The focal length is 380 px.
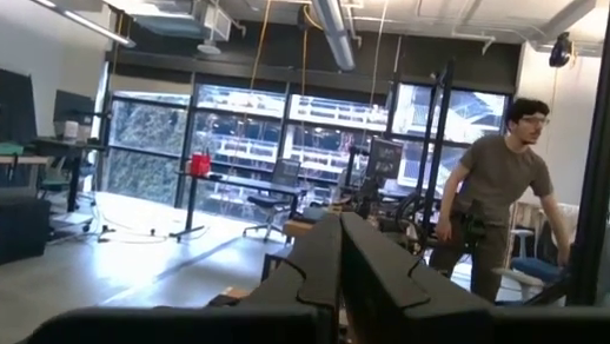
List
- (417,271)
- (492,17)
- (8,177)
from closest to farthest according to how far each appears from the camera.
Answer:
(417,271) < (8,177) < (492,17)

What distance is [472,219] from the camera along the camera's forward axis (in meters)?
1.942

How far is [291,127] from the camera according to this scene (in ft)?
16.790

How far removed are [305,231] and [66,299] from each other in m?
1.866

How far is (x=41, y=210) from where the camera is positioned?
135.32 inches

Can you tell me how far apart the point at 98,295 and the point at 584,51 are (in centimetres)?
528.3

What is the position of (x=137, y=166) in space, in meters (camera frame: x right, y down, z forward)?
(-2.425, -0.078, 5.515)

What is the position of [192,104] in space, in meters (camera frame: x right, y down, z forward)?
(-1.590, -0.959, 5.382)

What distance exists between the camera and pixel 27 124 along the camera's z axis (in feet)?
12.468

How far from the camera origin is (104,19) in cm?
497.4

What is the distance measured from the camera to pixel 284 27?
5.150m

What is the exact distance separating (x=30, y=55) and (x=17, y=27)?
12.27 inches

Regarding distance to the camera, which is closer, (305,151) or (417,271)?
(417,271)

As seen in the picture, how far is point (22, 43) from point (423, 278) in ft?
17.843

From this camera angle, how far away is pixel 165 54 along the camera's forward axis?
5450 millimetres

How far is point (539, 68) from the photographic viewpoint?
13.964 feet

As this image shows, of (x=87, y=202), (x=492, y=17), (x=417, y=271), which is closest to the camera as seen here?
(x=417, y=271)

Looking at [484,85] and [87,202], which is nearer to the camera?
[484,85]

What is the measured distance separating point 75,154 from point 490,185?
401.6 centimetres

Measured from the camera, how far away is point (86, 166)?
530.6 centimetres

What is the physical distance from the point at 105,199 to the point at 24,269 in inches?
95.64

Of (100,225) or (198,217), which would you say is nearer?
(100,225)

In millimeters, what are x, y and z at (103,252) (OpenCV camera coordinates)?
(-1989, 793, 3765)
